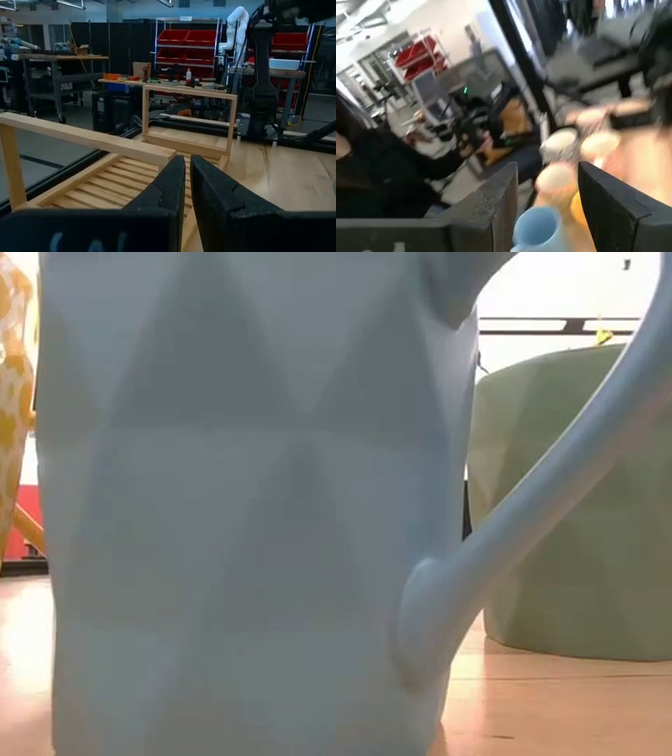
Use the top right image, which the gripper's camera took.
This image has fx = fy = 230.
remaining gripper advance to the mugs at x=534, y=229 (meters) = 0.249
